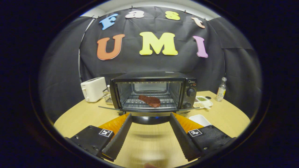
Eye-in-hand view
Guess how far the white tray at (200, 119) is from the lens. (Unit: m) 0.218 m
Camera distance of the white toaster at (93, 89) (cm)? 38.2 cm
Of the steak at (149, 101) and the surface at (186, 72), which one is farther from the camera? the surface at (186, 72)
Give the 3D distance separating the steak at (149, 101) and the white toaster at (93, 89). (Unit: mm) 375 mm
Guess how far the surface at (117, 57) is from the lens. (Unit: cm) 56.4 cm
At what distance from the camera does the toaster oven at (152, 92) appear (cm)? 47.3 cm
